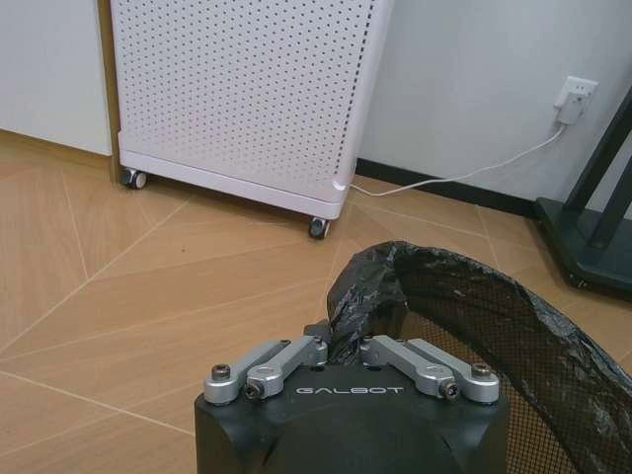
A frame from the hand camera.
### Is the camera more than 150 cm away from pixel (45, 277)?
No

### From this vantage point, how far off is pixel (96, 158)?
Close to 99.0 cm.

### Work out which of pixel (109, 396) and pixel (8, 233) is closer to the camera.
Looks like pixel (109, 396).

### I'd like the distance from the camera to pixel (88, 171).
Its depth is about 101.0 cm.

